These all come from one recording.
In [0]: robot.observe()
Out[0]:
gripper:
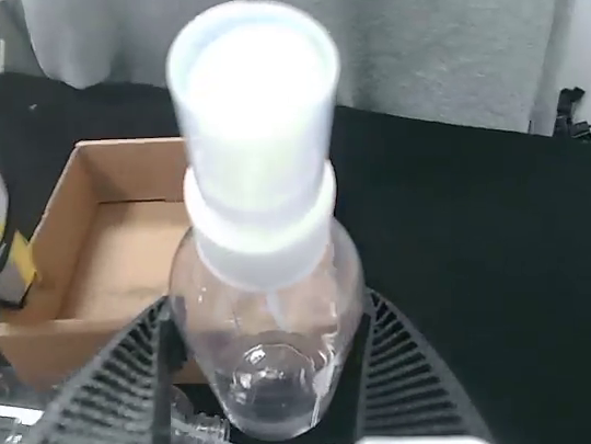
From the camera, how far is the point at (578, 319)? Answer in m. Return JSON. {"estimate_m": 0.289}
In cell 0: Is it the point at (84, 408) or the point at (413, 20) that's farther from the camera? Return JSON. {"estimate": "point at (413, 20)"}
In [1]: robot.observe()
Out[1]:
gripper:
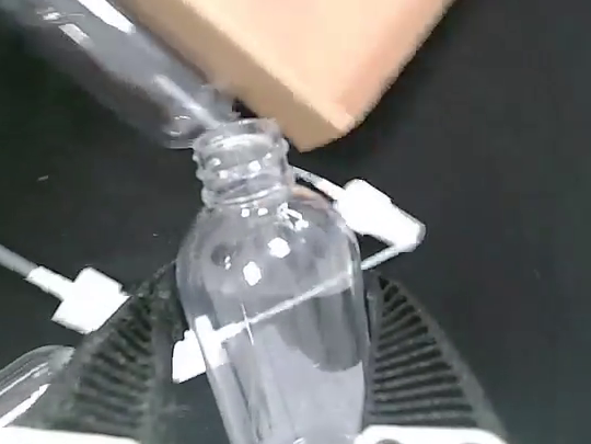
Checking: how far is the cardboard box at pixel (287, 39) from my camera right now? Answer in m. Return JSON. {"estimate_m": 0.258}
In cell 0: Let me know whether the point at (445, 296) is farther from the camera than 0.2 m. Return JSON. {"estimate": true}
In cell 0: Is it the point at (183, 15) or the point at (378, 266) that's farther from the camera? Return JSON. {"estimate": "point at (183, 15)"}
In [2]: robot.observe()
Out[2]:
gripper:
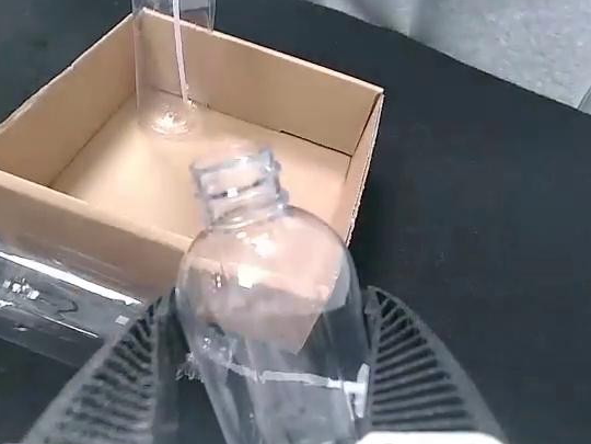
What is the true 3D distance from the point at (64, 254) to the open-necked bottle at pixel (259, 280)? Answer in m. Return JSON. {"estimate_m": 0.141}
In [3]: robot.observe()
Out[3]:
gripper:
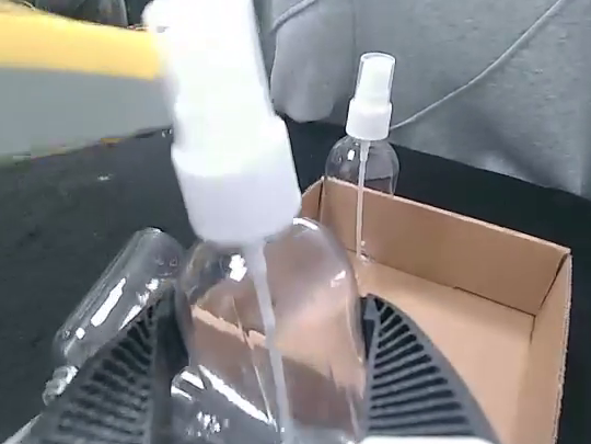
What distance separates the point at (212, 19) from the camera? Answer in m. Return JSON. {"estimate_m": 0.094}
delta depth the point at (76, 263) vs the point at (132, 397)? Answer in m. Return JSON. {"estimate_m": 0.241}
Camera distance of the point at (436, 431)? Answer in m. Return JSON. {"estimate_m": 0.085}
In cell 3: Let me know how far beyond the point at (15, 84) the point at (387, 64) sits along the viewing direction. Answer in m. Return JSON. {"estimate_m": 0.185}
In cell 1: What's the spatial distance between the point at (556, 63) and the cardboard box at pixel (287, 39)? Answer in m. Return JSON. {"estimate_m": 0.165}
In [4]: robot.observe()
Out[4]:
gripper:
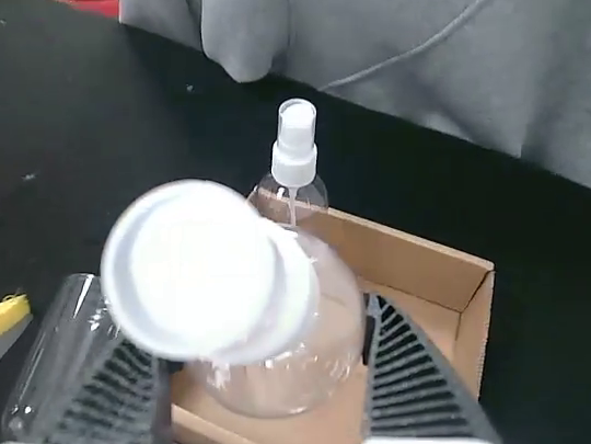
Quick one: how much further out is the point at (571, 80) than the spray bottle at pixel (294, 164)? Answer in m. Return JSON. {"estimate_m": 0.135}
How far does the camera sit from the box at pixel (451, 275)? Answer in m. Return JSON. {"estimate_m": 0.312}
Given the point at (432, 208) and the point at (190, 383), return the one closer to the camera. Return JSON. {"estimate": "point at (190, 383)"}
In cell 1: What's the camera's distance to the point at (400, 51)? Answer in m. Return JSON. {"estimate_m": 0.234}
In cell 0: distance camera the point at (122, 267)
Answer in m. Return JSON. {"estimate_m": 0.321}
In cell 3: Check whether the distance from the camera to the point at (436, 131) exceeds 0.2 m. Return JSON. {"estimate": true}
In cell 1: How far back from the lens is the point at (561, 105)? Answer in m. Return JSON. {"estimate_m": 0.302}
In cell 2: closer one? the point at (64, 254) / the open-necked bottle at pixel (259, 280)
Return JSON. {"estimate": "open-necked bottle at pixel (259, 280)"}
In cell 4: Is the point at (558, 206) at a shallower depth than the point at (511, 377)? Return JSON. {"estimate": false}
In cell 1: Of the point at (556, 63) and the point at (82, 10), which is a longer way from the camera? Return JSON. {"estimate": "point at (556, 63)"}
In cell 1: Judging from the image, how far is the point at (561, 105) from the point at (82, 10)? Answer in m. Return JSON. {"estimate_m": 0.264}
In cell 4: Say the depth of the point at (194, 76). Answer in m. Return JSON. {"estimate_m": 0.477}
